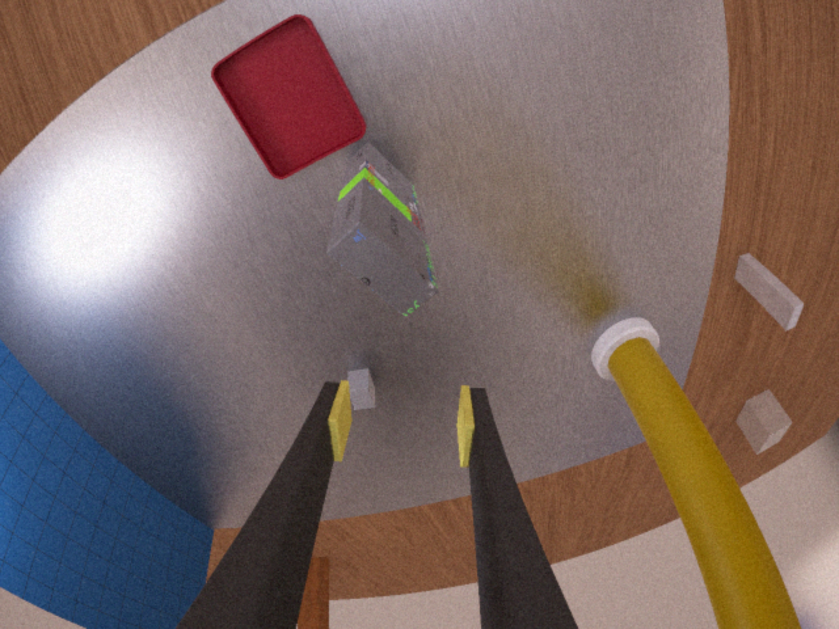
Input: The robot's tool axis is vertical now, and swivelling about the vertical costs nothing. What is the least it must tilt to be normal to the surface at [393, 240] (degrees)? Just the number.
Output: 90
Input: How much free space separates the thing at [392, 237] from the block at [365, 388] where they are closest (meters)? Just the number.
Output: 0.19
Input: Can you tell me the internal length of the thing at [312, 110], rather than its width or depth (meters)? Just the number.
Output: 0.10
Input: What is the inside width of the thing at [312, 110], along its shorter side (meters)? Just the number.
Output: 0.08
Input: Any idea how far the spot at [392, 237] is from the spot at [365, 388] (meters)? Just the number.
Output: 0.26
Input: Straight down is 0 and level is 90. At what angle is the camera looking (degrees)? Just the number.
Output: 38
